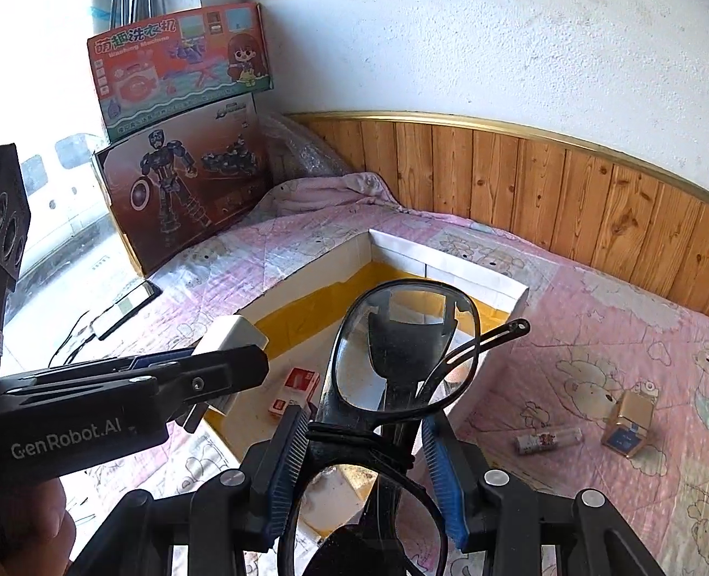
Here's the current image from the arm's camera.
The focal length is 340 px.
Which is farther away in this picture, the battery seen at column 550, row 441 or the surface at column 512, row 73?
the surface at column 512, row 73
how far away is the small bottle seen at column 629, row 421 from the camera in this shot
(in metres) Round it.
about 0.24 metres
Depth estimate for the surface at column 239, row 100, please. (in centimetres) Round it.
about 74 centimetres
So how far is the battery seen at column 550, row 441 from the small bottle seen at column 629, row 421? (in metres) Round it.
about 0.09 metres
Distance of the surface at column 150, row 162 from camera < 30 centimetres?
no
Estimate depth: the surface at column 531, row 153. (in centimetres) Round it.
about 52 centimetres
